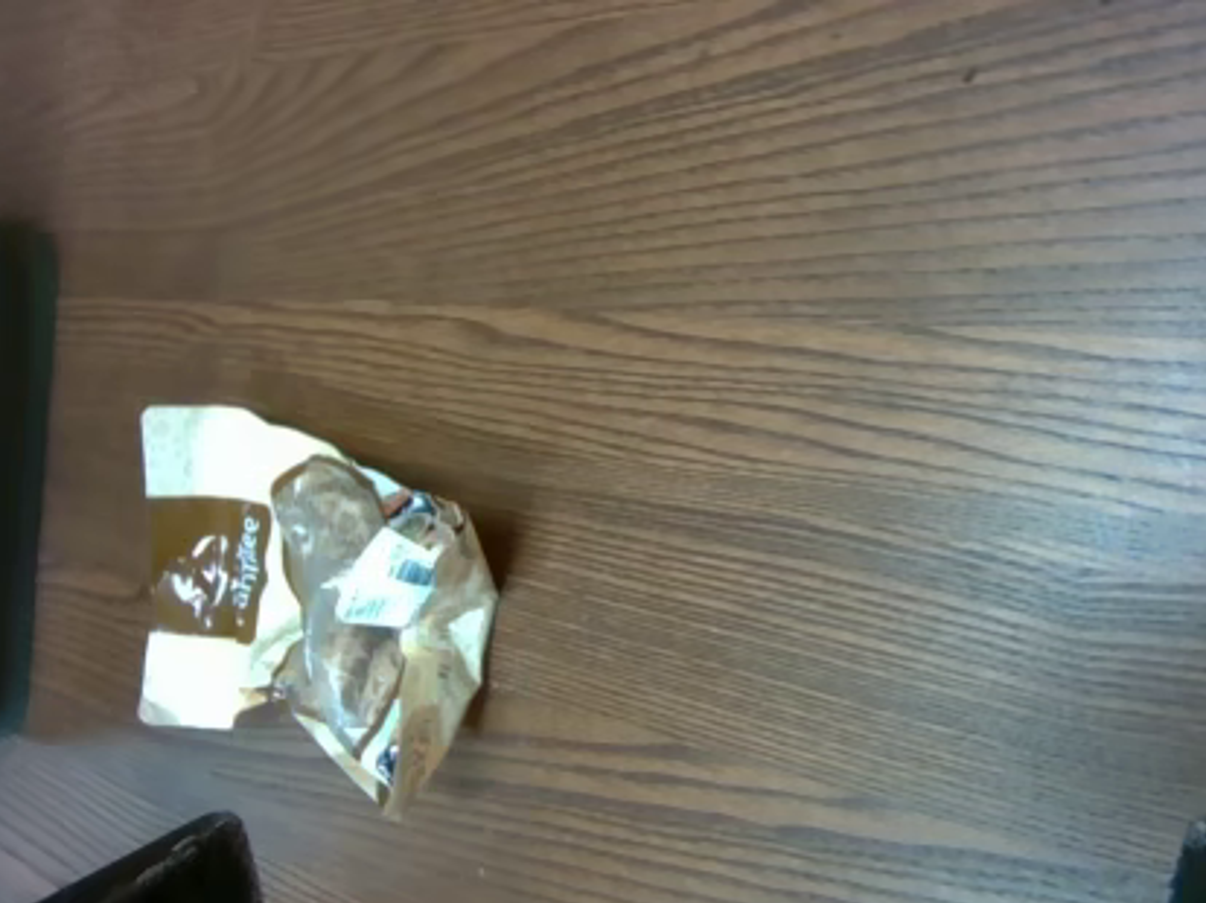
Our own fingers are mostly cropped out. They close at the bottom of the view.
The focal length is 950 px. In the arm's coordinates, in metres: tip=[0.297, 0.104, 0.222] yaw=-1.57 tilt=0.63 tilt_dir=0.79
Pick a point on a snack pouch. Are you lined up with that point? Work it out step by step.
Snack pouch: pixel (324, 592)
Spot straight below the gripper: (1046, 633)
Error right in the image ≈ -0.278 m
Error up in the image ≈ 0.004 m
Image right, in the arm's axes = (cos(yaw), sin(yaw)) = (cos(-1.57), sin(-1.57)) = (0.001, -1.000)
Image up, in the arm's axes = (-sin(yaw), cos(yaw)) = (1.000, 0.001)
Move = error right × image right + error up × image up = -0.278 × (0.001, -1.000) + 0.004 × (1.000, 0.001) = (0.004, 0.278) m
New position = tip + move = (0.297, 0.104) + (0.004, 0.278) = (0.301, 0.382) m
Distance to move = √(0.004² + 0.278²) = 0.278 m
Lined up (within 0.02 m)? 0.278 ≥ 0.02, so no
